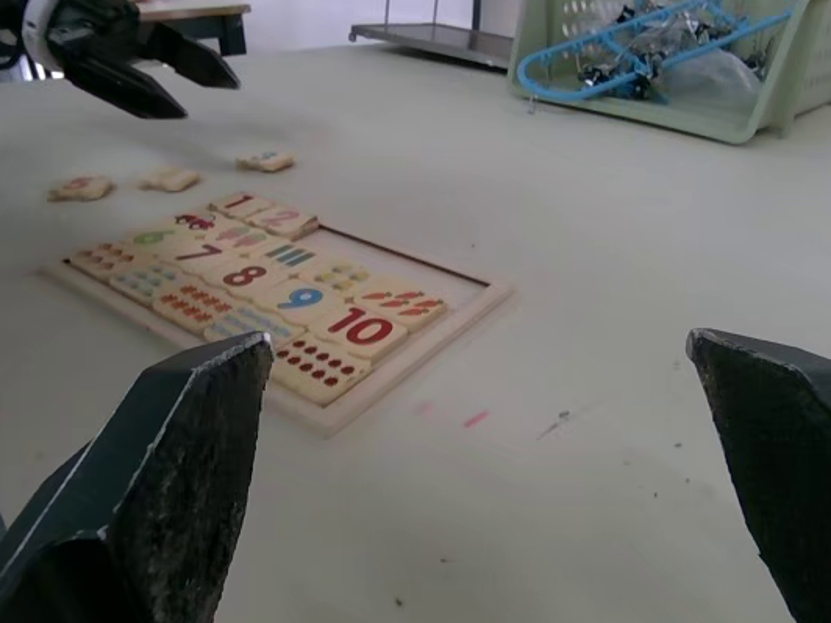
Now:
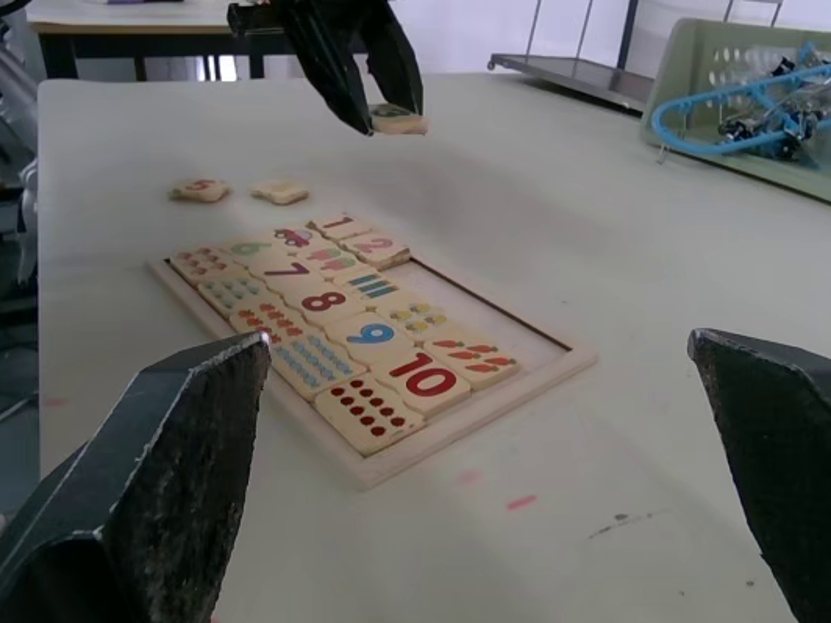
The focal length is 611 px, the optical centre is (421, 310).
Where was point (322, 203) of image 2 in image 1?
[216, 185]
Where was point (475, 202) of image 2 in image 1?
[368, 166]
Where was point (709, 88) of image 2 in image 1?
[564, 39]
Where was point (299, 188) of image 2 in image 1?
[188, 173]
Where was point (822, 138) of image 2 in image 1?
[667, 75]
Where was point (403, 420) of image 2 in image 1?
[352, 368]
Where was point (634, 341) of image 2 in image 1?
[543, 269]
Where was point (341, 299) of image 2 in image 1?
[261, 271]
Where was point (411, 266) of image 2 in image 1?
[322, 232]
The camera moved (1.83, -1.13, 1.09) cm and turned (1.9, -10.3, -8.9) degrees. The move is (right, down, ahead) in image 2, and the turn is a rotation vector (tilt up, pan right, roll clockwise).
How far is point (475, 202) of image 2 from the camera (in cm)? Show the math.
Match in image 1: (368, 166)
Lens distortion: small
With the camera's turn undone = (368, 166) rotated by (-1.9, 10.3, 8.9) degrees = (499, 189)
Parallax in x = 499 - 475 = 24 px
Pixels from centre = 499 - 421 = 78 px
Depth = (focal length · move right - pixels from centre · move ahead) / parallax = (611 · 1.83 - 78 · 1.09) / 24 = (1118.13 - 85.02) / 24 = 1033.11 / 24 = 43.0 cm
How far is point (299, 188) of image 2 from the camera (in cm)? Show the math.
Match in image 1: (188, 173)
Lens distortion: small
With the camera's turn undone = (188, 173) rotated by (-1.9, 10.3, 8.9) degrees = (328, 176)
Parallax in x = 328 - 299 = 29 px
Pixels from centre = 328 - 421 = -93 px
Depth = (focal length · move right - pixels from centre · move ahead) / parallax = (611 · 1.83 - (-93) · 1.09) / 29 = (1118.13 - (-101.37)) / 29 = 1219.5 / 29 = 42.1 cm
